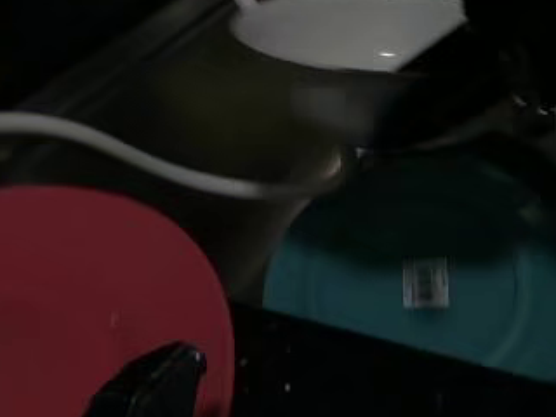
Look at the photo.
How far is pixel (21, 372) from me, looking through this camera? 20.7 cm.
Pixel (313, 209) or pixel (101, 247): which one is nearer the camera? Pixel (101, 247).
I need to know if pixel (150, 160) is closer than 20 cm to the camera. Nope.
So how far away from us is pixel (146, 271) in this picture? 20.9 cm.
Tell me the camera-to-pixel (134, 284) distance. 21.1 cm.
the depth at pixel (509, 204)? 45.5 cm.
